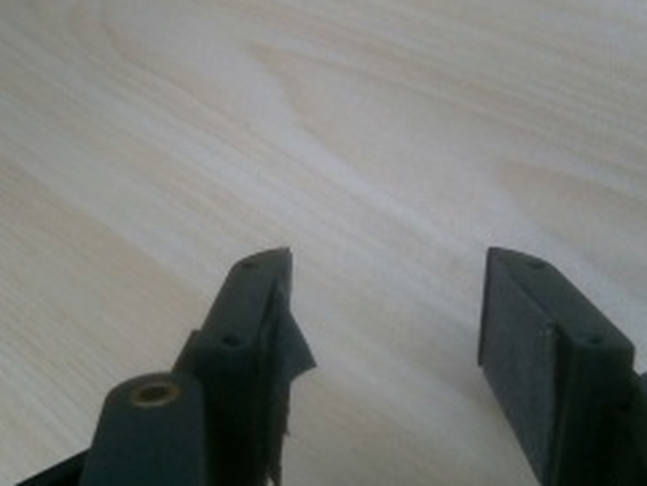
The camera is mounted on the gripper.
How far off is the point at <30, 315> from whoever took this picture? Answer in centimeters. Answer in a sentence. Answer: The estimated depth of the point at <30, 315> from the camera is 16.8 centimeters.
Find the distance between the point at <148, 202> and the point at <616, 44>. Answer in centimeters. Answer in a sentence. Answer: Between the point at <148, 202> and the point at <616, 44>, the distance is 13.2 centimeters.
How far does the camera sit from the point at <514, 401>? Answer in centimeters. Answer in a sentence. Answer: The distance between the lens and the point at <514, 401> is 8.7 centimeters.
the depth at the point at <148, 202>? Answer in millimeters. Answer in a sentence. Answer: In this image, the depth of the point at <148, 202> is roughly 170 millimeters.
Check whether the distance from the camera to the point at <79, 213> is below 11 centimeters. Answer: nope
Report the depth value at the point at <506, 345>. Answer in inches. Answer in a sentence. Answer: Seen from the camera, the point at <506, 345> lies at a depth of 3.6 inches.
